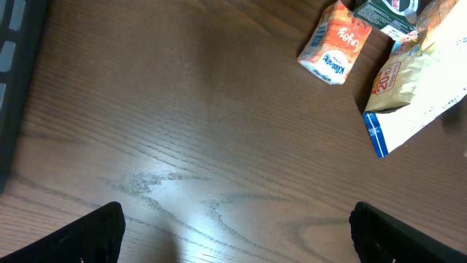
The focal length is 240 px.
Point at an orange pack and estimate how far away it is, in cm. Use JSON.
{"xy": [331, 50], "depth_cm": 24.5}
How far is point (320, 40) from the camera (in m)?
0.248
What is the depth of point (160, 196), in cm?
27.8
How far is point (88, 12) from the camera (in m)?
0.239
